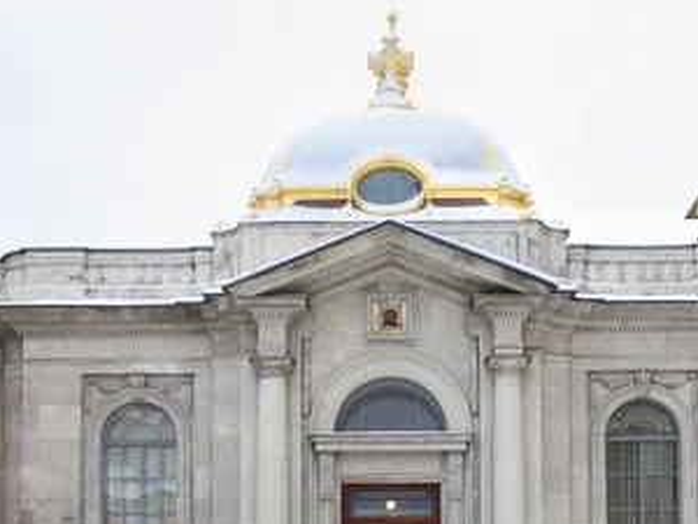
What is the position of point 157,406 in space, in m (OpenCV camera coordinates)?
(-2.88, 2.16, 27.29)

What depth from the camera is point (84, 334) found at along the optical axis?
1073 inches

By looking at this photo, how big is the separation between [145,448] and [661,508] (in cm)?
778

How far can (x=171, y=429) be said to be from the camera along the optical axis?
27.3 metres

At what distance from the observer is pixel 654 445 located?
27.1m

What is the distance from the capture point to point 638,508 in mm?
26916

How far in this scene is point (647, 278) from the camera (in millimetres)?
27322

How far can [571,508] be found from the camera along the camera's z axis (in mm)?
26585

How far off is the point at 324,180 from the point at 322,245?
9.45 ft

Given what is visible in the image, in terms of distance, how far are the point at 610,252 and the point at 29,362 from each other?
8891 mm

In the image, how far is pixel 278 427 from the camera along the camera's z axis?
2628 cm

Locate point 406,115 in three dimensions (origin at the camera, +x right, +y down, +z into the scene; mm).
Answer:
(938, -2405, 29942)

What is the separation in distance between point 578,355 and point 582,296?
3.14ft

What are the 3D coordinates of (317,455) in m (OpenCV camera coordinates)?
(-0.46, 2.84, 26.64)

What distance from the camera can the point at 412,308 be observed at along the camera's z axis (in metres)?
26.9

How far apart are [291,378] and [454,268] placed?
2.90m

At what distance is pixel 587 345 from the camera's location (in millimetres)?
27110

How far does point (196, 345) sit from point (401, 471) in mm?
3609
